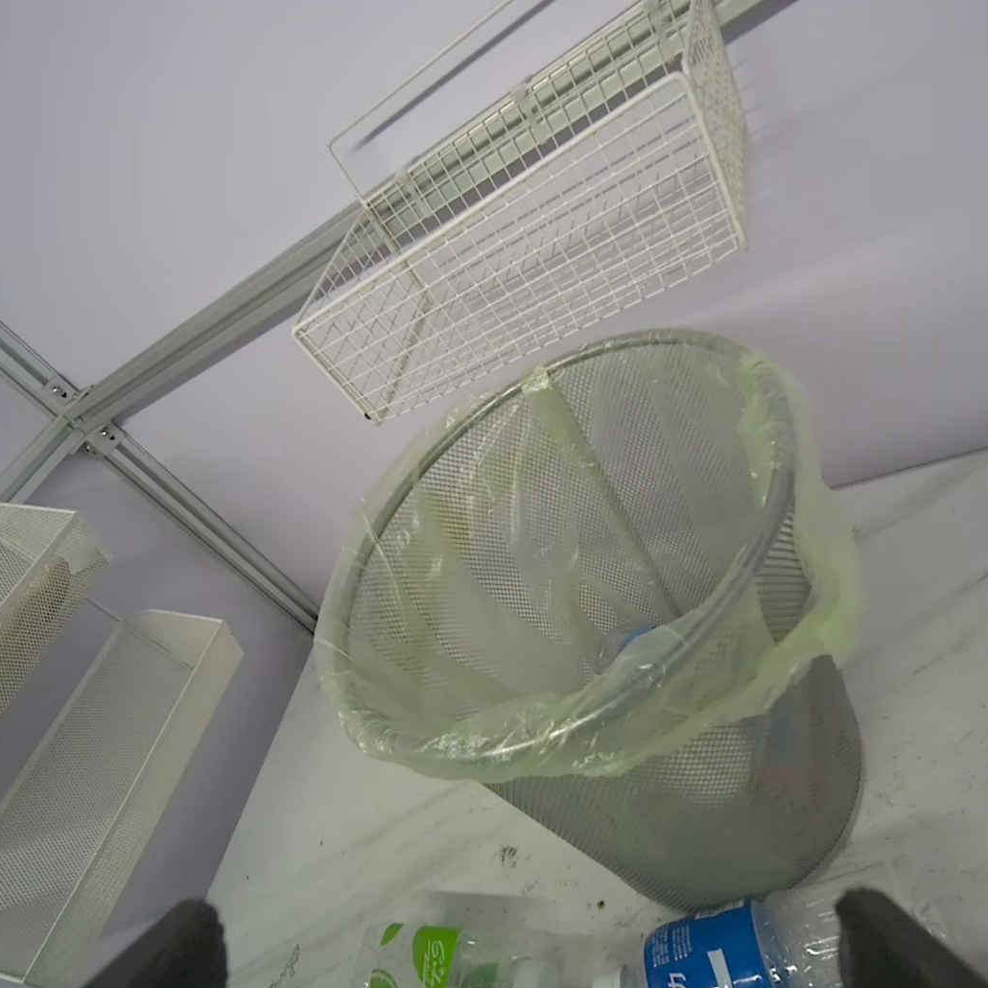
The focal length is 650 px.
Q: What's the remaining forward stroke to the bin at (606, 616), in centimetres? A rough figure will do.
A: Around 39 centimetres forward.
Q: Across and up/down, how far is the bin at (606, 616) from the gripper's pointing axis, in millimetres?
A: It's 75 millimetres right and 193 millimetres down.
